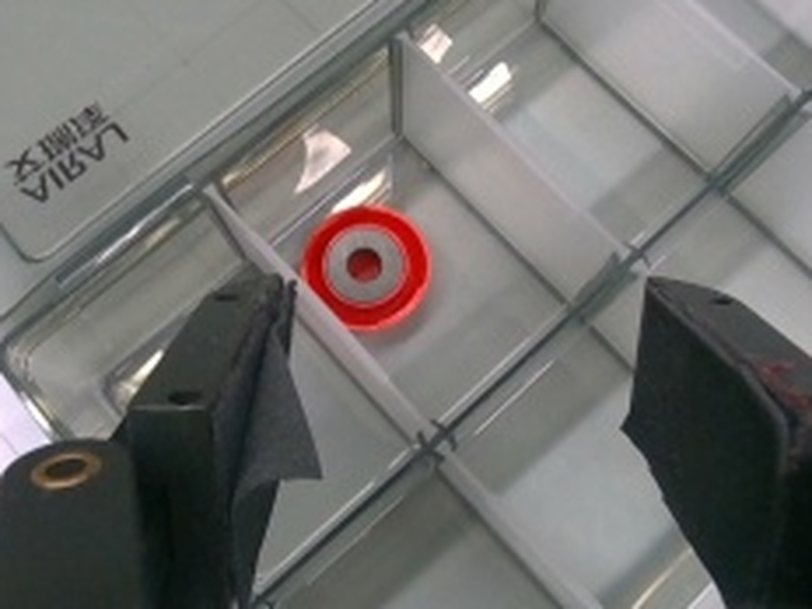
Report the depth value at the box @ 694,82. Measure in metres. 0.17
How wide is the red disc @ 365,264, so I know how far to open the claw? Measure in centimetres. 3
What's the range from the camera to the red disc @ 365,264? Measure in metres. 0.17
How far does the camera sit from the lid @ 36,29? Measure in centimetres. 20
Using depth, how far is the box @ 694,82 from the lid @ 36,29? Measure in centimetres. 16
